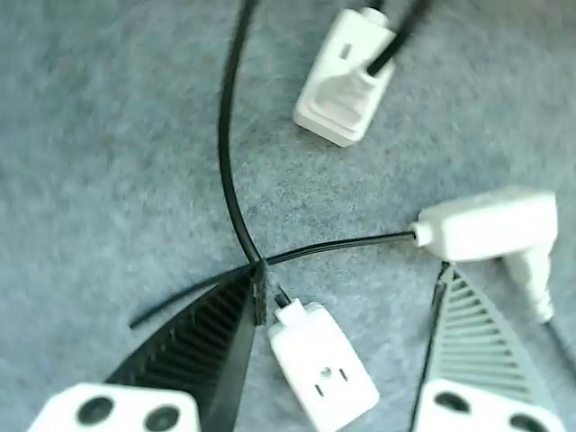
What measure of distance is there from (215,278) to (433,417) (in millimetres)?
125

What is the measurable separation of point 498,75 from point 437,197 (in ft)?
0.206

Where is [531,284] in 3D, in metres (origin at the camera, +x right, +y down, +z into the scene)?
(0.108, 0.030, 0.181)

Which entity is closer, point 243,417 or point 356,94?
point 356,94

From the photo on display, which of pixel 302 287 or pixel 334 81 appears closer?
pixel 334 81

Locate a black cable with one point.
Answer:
(225,153)

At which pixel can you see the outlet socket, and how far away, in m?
(324,382), 0.163 m

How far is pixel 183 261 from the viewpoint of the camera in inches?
7.04

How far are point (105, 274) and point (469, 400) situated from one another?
0.498 ft

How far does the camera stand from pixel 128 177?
175mm

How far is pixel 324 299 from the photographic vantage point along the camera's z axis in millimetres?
186

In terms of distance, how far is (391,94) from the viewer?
18.5cm

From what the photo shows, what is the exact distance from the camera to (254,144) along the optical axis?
180mm

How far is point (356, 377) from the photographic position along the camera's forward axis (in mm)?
164

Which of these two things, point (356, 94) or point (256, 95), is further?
point (256, 95)

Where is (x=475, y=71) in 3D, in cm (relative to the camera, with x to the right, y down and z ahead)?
(8.6, -6.7, 18.8)

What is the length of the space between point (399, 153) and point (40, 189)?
0.514 ft

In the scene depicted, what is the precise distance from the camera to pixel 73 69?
0.566 feet

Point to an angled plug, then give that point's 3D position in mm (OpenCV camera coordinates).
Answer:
[486, 225], at (79, 4, 164)

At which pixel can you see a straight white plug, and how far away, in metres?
(346,67), 0.158 metres

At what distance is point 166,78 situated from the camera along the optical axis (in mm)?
176
